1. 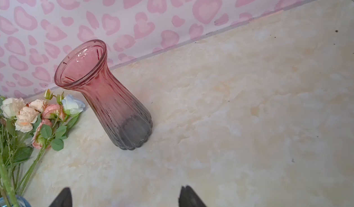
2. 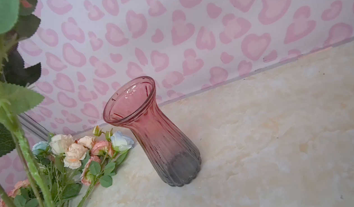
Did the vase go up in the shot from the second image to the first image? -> yes
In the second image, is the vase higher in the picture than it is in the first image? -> no
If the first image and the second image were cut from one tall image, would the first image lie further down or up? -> down
